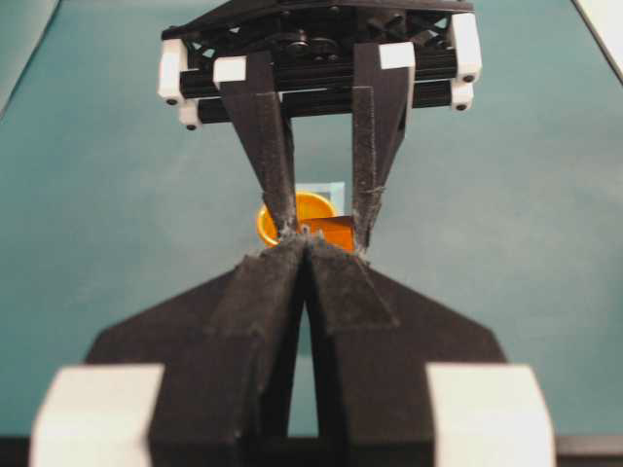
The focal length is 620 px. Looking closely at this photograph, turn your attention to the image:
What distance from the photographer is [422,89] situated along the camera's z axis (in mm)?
258

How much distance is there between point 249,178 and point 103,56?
0.275 meters

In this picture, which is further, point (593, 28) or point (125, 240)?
point (593, 28)

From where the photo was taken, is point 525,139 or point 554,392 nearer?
point 554,392

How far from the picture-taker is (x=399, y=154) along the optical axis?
0.502 meters

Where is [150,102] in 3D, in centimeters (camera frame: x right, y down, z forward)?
(-14.1, -12.0, 58.3)

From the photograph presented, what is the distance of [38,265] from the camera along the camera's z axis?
42.2cm

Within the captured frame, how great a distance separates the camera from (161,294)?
0.395 m

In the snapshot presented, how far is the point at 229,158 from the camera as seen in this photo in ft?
1.668

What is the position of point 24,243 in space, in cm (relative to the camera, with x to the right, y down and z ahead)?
(-19.6, 1.0, 44.0)

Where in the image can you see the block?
(340, 232)

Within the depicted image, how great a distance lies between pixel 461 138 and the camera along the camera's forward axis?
1.686ft

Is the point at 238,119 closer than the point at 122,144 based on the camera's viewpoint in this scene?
Yes

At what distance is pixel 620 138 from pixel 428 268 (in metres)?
0.228

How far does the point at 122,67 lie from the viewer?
63.4cm

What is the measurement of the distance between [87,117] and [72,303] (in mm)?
236

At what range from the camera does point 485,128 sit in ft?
1.717

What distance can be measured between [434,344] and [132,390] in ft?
0.112
